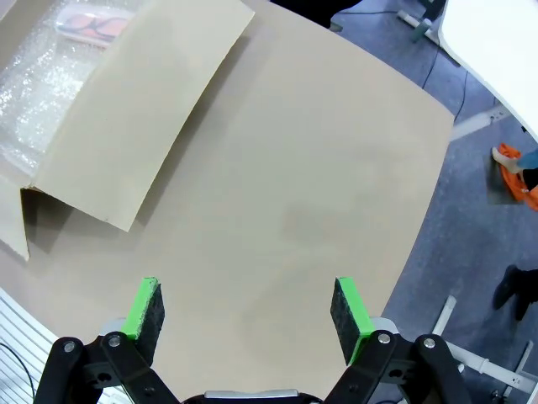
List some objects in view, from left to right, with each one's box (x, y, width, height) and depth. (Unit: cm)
open cardboard box: [0, 0, 254, 259], 29.8 cm
clear bubble wrap: [0, 0, 150, 177], 34.8 cm
white table: [0, 0, 453, 399], 39.3 cm
orange bag: [498, 143, 40, 68], 137.0 cm

